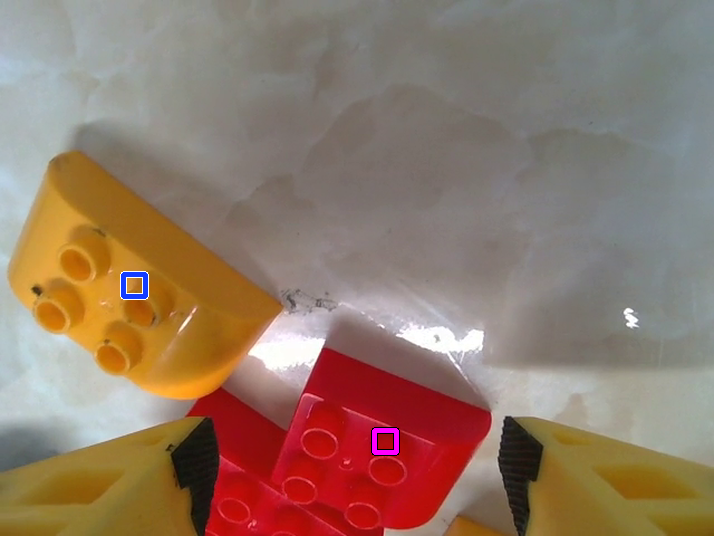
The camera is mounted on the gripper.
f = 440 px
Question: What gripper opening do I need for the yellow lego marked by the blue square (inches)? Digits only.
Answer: 1.4

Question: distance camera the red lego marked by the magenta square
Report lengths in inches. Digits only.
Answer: 3.9

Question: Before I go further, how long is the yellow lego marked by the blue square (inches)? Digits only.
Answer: 2.3

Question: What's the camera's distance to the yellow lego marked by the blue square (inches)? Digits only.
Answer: 3.7

